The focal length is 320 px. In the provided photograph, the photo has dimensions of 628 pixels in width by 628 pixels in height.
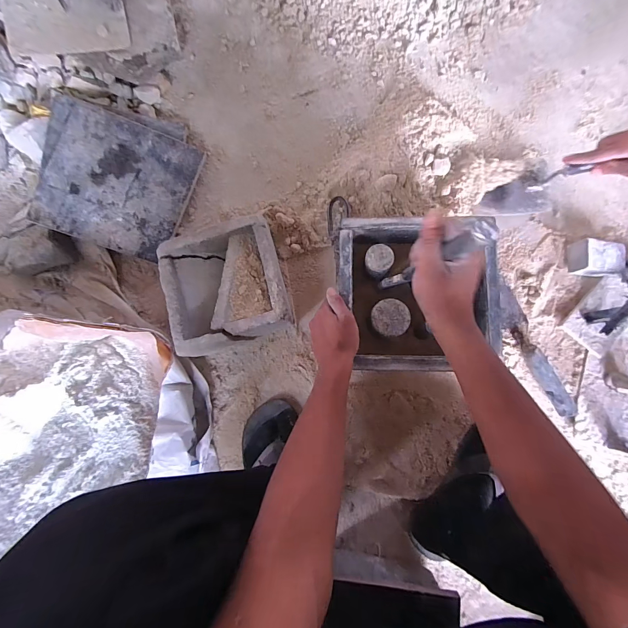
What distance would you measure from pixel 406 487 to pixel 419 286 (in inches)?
16.49

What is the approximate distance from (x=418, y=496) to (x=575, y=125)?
2.547 feet

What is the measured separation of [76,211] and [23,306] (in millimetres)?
223

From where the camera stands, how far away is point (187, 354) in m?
0.55

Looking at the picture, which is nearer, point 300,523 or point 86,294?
point 300,523

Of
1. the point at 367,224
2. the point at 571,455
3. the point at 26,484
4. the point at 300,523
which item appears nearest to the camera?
the point at 300,523

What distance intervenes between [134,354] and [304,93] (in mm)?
633

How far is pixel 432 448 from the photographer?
0.59 m

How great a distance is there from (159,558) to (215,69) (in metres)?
0.85

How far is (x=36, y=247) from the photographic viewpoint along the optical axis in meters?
0.60

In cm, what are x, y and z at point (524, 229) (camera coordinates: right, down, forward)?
(40.6, -16.2, 62.0)

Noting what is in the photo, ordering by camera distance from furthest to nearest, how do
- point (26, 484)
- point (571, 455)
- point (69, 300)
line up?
point (69, 300) > point (26, 484) > point (571, 455)

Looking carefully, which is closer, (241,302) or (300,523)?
(300,523)

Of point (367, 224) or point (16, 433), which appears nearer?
point (367, 224)

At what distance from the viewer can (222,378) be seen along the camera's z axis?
0.62 meters

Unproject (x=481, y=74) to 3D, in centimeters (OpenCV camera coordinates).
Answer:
(34.2, -49.0, 65.8)

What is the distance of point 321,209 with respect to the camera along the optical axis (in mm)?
632

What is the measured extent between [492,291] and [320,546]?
0.42 m

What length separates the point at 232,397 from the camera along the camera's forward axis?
0.62 metres

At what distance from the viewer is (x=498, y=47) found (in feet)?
2.16

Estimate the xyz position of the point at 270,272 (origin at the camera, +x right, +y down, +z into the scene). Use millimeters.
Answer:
(-72, -70, 540)

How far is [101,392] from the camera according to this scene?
0.58 meters

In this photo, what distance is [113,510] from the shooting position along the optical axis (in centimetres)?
22.6
